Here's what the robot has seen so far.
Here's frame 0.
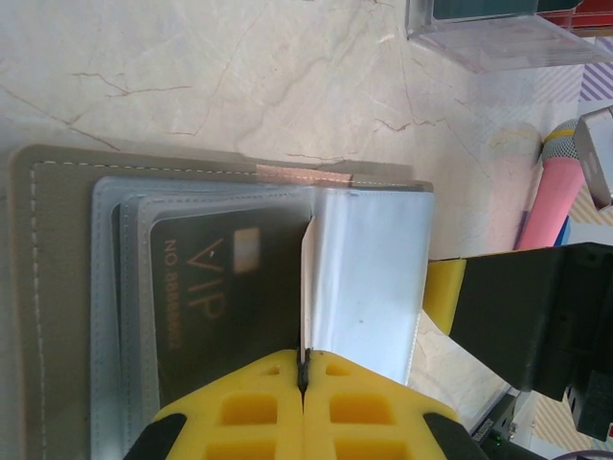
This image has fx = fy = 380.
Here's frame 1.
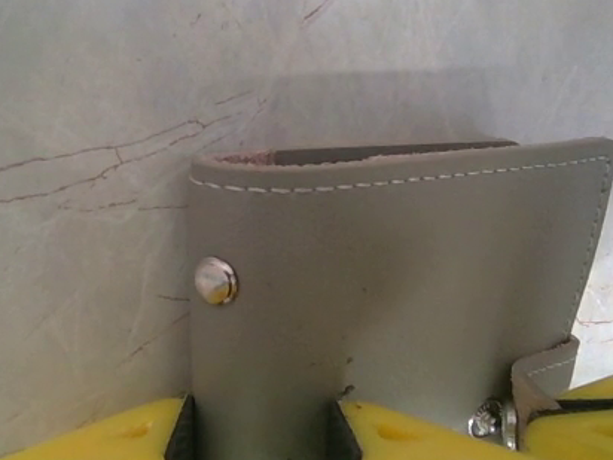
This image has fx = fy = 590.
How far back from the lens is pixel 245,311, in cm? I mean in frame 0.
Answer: 11.2
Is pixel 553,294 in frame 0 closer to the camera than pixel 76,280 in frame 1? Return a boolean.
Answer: False
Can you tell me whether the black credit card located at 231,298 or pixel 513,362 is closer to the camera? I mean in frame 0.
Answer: black credit card located at 231,298
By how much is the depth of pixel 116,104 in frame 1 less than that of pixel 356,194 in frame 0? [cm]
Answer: 6.5
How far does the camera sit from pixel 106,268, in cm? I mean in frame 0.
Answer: 8.5
